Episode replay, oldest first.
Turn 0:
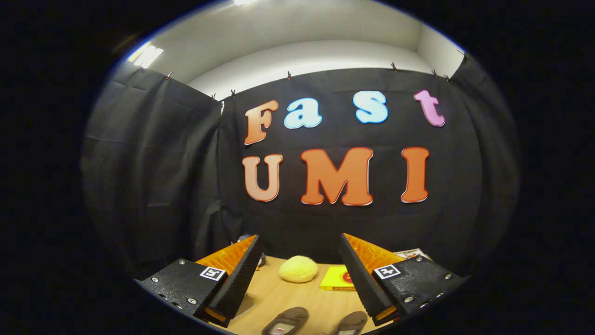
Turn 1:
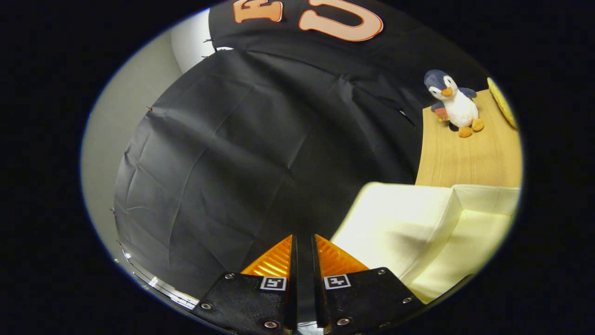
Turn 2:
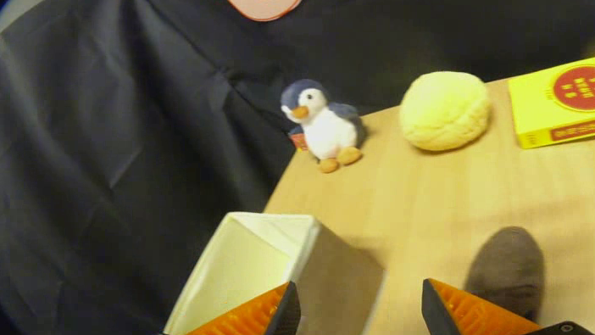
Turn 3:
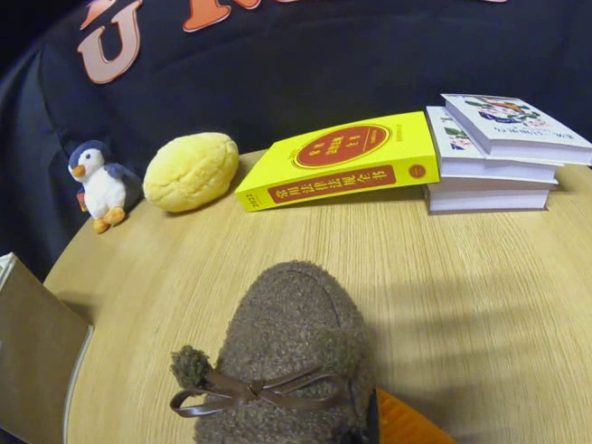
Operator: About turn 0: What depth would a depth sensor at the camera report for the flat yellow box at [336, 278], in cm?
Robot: approximately 46.1 cm
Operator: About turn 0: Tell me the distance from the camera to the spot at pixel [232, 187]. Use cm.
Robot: approximately 102.7 cm
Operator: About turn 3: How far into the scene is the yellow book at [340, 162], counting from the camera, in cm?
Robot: approximately 34.8 cm
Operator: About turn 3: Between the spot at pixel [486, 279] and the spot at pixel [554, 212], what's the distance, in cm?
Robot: approximately 15.7 cm
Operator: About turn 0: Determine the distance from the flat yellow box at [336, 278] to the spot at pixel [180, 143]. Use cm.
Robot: approximately 125.2 cm
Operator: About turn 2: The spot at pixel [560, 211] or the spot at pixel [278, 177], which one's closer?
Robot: the spot at pixel [560, 211]
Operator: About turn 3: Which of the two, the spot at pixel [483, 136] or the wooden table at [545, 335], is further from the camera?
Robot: the spot at pixel [483, 136]
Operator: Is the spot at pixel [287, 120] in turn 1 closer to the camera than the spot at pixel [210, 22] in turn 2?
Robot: yes
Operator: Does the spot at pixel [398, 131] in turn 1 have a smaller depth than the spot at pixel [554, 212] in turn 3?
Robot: no
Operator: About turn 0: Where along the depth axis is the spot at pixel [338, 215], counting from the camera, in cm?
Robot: approximately 73.7 cm
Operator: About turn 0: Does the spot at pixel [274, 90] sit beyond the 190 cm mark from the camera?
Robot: no
